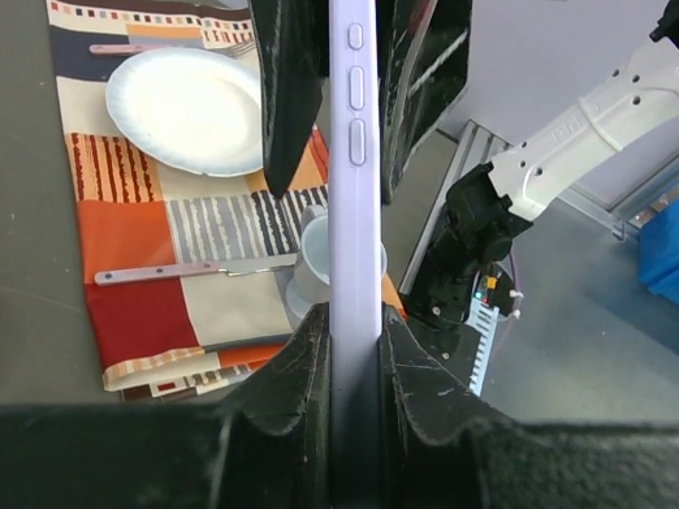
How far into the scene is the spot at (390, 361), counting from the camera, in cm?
9.9 cm
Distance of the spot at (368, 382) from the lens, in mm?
108 mm
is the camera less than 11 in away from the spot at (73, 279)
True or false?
false
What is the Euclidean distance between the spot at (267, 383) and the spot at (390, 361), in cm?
2.5 cm
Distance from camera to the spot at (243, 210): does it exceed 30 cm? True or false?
true
